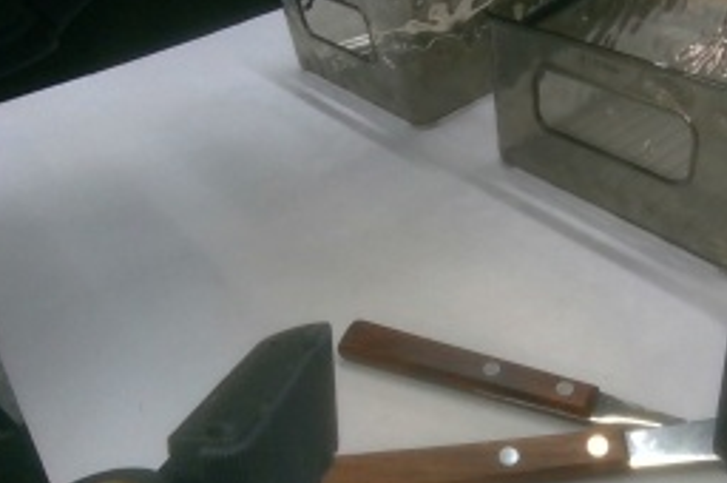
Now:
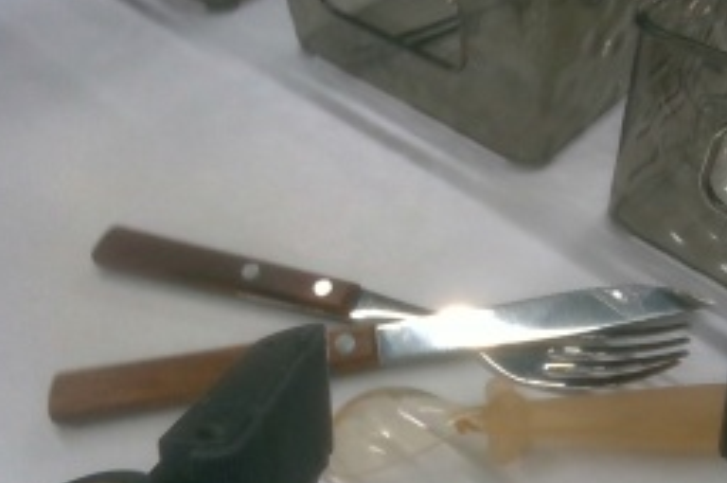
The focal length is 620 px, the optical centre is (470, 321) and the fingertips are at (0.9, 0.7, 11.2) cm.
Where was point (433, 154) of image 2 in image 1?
[643, 261]
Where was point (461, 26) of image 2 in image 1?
[691, 146]
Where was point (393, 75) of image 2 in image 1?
[601, 187]
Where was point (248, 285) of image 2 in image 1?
[486, 382]
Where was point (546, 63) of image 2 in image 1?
out of view
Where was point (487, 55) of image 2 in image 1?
[712, 172]
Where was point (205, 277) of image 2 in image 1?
[445, 371]
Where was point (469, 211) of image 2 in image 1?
[690, 318]
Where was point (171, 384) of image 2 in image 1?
[429, 475]
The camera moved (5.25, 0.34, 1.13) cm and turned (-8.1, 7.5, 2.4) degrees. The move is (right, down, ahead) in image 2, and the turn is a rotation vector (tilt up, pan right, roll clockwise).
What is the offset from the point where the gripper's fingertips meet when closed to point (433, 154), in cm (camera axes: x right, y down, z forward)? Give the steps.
Match in image 1: (643, 261)
Lens distortion: small
With the camera's turn undone = (643, 261) rotated by (8.1, -7.5, -2.4) degrees = (557, 168)
Disparity in x = 557 - 433 = 124 px
Pixels from centre = 557 - 470 = 87 px
Depth = (focal length × move right - pixels from centre × move ahead) / disparity = (620 × 5.25 - 87 × 1.13) / 124 = (3255 - 98.31) / 124 = 3156.69 / 124 = 25.5 cm
Right of the camera = (x - centre x) × depth / focal length = (433 - 470) × 25.5 / 620 = -1.5 cm
Down from the camera = (y - centre y) × depth / focal length = (154 - 321) × 25.5 / 620 = -6.9 cm
Offset = (right, down, depth) - fingertips = (-1.5, -6.9, 25.5) - (0.9, 0.7, 11.2) = (-2.4, -7.6, 14.3) cm
Between the fingers? no
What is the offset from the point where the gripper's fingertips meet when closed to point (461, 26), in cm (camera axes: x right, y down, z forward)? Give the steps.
Match in image 1: (691, 146)
Lens distortion: small
With the camera's turn undone = (691, 146) rotated by (8.1, -7.5, -2.4) degrees = (603, 48)
Disparity in x = 603 - 461 = 142 px
Pixels from centre = 603 - 470 = 133 px
Depth = (focal length × move right - pixels from centre × move ahead) / disparity = (620 × 5.25 - 133 × 1.13) / 142 = (3255 - 150.29) / 142 = 3104.71 / 142 = 21.9 cm
Right of the camera = (x - centre x) × depth / focal length = (461 - 470) × 21.9 / 620 = -0.3 cm
Down from the camera = (y - centre y) × depth / focal length = (26 - 321) × 21.9 / 620 = -10.4 cm
Offset = (right, down, depth) - fingertips = (-0.3, -10.4, 21.9) - (0.9, 0.7, 11.2) = (-1.2, -11.1, 10.7) cm
Between the fingers? no
